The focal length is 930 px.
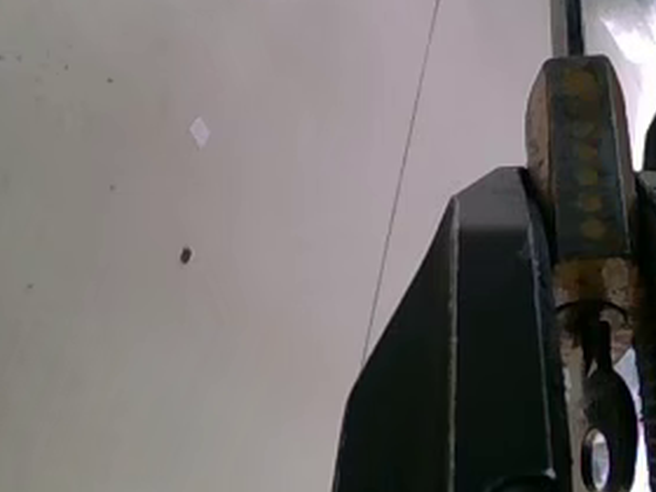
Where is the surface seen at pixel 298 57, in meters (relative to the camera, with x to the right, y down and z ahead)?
(-0.008, -0.054, 0.260)

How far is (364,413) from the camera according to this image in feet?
0.22

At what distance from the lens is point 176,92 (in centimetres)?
21.1

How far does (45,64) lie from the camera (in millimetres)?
174

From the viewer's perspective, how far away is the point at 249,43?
9.36 inches

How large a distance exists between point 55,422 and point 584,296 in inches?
4.84

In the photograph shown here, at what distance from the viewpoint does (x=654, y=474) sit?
76 millimetres

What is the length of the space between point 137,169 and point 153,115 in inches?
0.52

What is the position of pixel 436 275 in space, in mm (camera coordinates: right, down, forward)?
(9, 2, 77)

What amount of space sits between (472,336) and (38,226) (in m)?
0.12

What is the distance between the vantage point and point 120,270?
196 mm

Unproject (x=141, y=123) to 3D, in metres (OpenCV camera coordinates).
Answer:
(-0.040, -0.027, 0.201)

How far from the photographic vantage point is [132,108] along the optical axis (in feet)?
0.65

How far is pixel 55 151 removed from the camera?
17.8 cm

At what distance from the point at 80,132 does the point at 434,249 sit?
12.0 cm

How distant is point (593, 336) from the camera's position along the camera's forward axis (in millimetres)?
84
